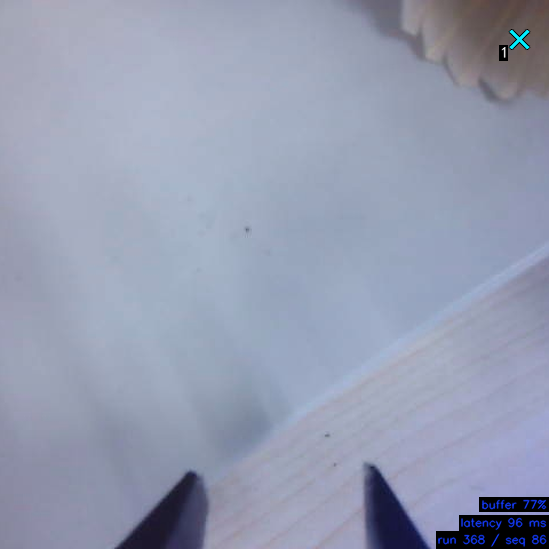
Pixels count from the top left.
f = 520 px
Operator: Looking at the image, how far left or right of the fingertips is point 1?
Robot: 63mm to the right
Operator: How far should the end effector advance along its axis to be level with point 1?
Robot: 106mm
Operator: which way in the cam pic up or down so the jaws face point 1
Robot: up
